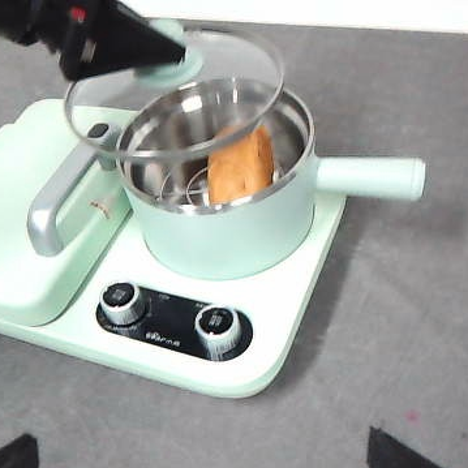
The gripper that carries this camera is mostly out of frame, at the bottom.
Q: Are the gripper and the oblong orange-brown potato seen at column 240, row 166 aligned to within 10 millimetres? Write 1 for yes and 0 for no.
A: 0
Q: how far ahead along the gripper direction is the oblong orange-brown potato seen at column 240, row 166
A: 0.358 metres
